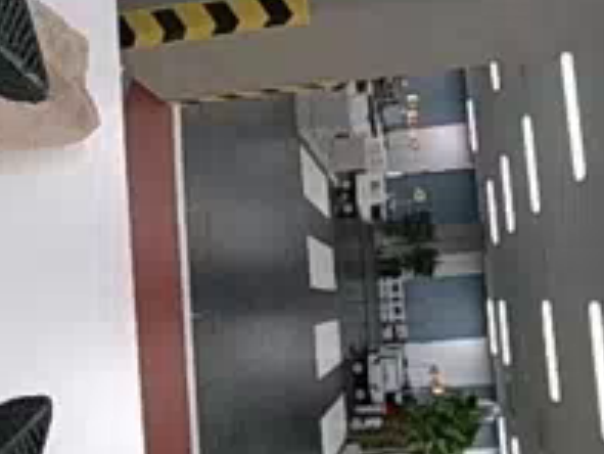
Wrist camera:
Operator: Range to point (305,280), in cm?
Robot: Approximately 659.7 cm.
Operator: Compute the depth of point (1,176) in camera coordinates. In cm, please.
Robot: Approximately 48.3 cm.
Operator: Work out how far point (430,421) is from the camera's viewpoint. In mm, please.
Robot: Approximately 8870 mm.
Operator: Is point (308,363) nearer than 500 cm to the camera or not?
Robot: No.
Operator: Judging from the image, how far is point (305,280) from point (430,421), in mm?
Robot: Approximately 3523 mm.
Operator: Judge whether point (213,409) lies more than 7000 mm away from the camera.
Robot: No.
